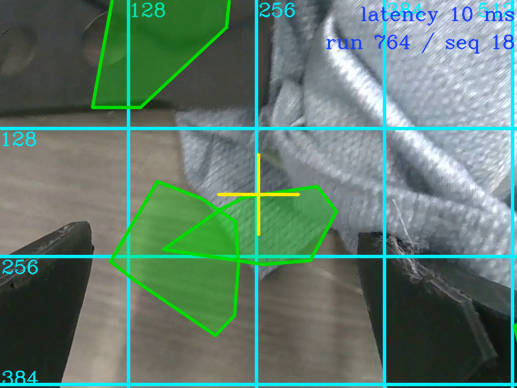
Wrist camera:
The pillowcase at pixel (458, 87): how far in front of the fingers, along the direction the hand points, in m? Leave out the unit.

0.007

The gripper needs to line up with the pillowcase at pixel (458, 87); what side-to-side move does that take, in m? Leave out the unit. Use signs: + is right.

0.058

